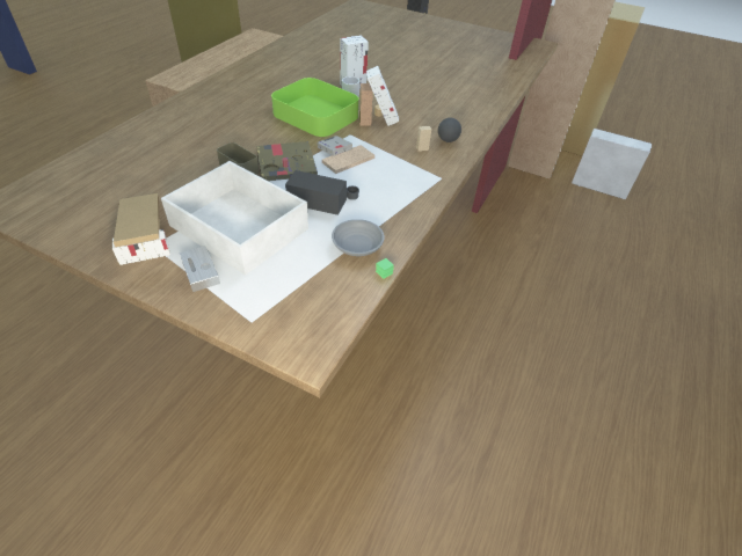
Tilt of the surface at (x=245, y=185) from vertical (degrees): 0
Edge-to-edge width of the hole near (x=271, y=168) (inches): 1.6
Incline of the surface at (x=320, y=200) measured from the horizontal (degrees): 90
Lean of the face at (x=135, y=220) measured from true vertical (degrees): 76
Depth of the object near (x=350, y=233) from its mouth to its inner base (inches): 0.9
